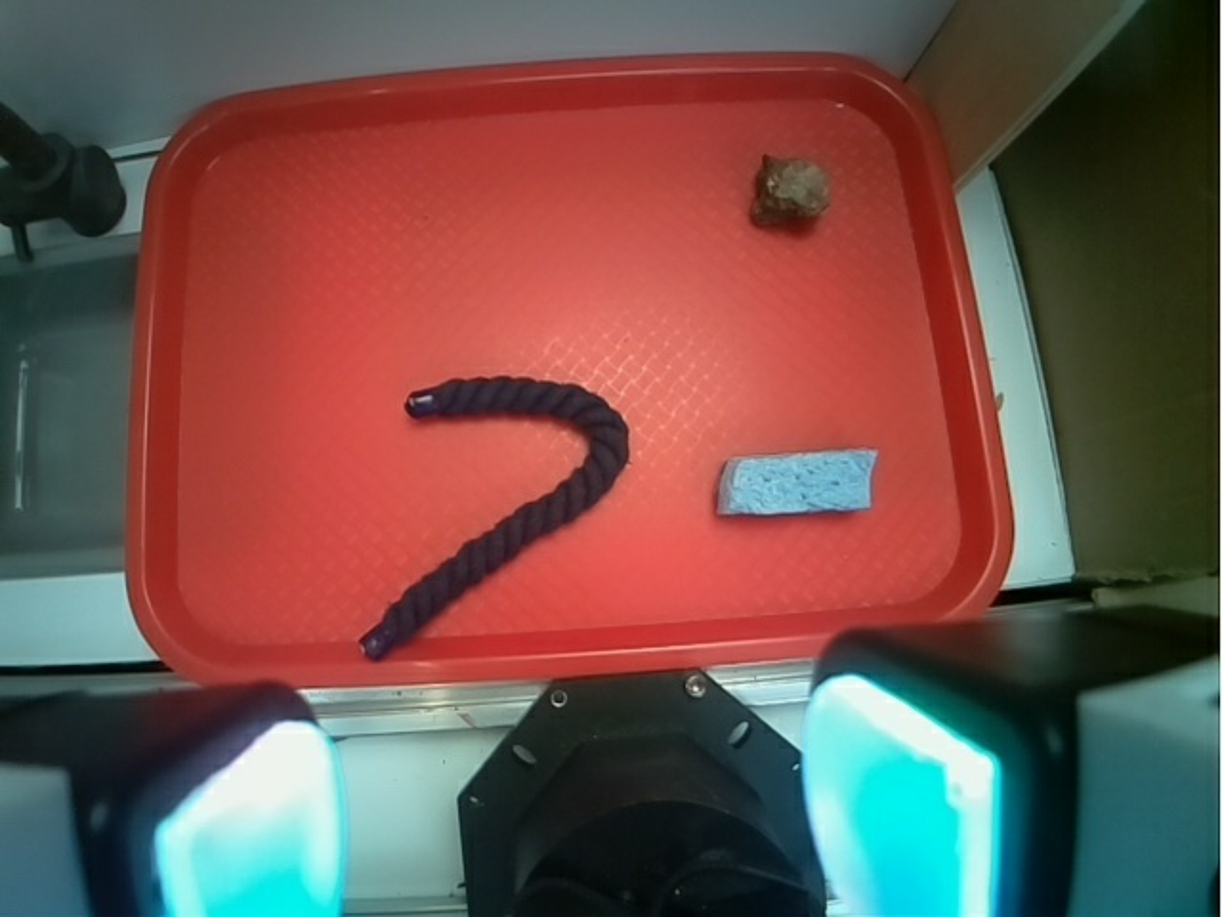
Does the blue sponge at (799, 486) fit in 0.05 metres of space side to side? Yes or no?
Yes.
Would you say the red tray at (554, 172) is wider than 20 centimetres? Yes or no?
Yes.
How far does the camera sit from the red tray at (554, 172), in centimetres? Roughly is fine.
From the viewpoint of this photo, the red tray at (554, 172) is 32 centimetres away.
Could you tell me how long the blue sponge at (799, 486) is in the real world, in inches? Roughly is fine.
Along its longest axis, the blue sponge at (799, 486) measures 3 inches.
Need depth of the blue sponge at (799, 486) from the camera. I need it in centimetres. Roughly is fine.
The blue sponge at (799, 486) has a depth from the camera of 28 centimetres.
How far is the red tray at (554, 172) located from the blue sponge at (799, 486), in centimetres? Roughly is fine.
The segment joining the red tray at (554, 172) and the blue sponge at (799, 486) has a length of 20 centimetres.
